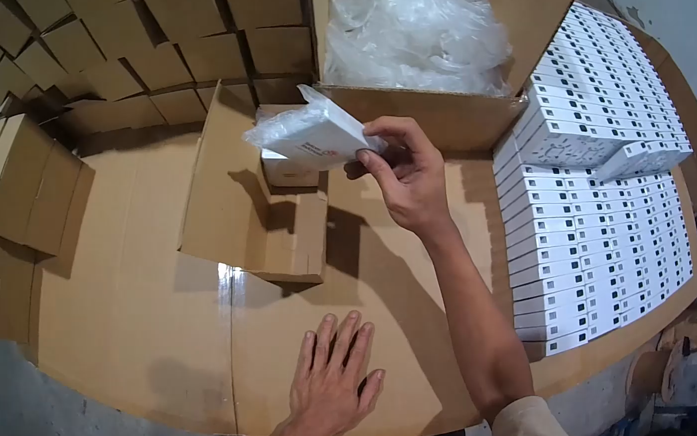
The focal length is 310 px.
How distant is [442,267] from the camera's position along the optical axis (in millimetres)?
319

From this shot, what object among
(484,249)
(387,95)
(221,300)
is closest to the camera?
(387,95)

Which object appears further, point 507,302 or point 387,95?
point 507,302

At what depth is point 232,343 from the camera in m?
0.384

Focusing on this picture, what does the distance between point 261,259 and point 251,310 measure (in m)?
0.076

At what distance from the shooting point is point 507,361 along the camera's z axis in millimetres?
290

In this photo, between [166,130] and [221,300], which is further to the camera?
[166,130]

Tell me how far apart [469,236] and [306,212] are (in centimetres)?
25.3

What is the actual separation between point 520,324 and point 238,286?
412 millimetres

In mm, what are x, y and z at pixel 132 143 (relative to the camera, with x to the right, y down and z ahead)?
(-402, -126, 456)

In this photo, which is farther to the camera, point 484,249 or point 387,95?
point 484,249

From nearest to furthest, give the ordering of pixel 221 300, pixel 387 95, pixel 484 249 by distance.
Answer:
1. pixel 387 95
2. pixel 221 300
3. pixel 484 249

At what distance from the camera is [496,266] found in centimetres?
43.6

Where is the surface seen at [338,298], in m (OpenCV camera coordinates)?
(-0.013, 0.112, 0.416)

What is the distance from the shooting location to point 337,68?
35.7cm

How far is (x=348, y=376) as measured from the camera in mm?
354

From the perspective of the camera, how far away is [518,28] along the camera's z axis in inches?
13.93

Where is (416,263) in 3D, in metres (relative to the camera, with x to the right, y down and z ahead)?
(0.098, 0.067, 0.433)

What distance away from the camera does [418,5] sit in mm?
353

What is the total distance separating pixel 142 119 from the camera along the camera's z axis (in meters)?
0.450

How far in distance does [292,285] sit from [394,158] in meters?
0.218

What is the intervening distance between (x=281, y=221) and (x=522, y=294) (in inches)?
14.66

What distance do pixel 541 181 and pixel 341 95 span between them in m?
0.317
